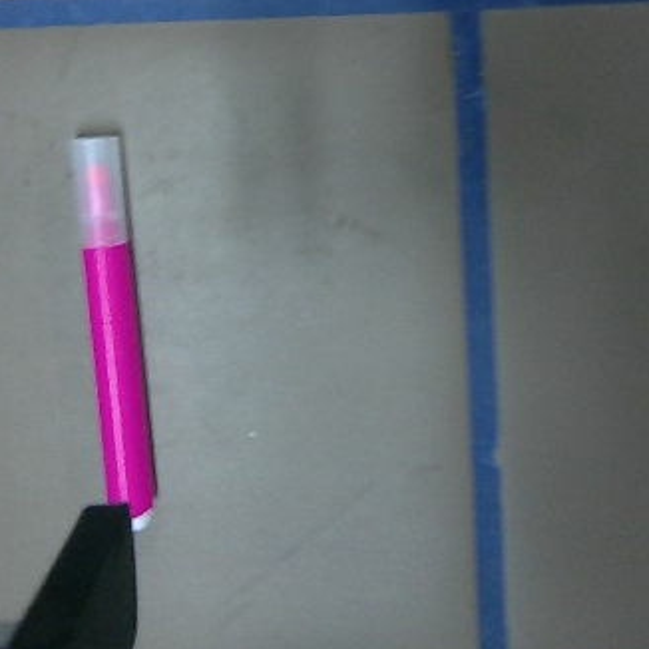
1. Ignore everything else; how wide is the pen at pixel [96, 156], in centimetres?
1.6 centimetres
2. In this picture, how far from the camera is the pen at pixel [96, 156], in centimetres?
30.0 centimetres
